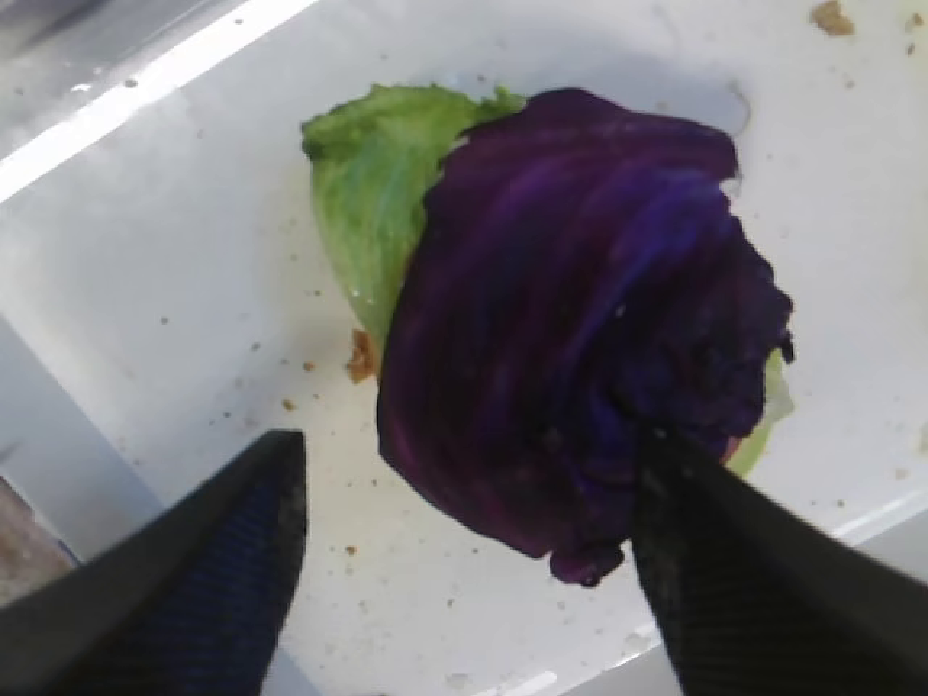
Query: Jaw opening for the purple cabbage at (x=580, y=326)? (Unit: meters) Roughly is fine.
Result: 0.08m.
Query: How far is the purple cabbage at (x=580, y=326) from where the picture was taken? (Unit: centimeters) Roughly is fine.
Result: 13cm.
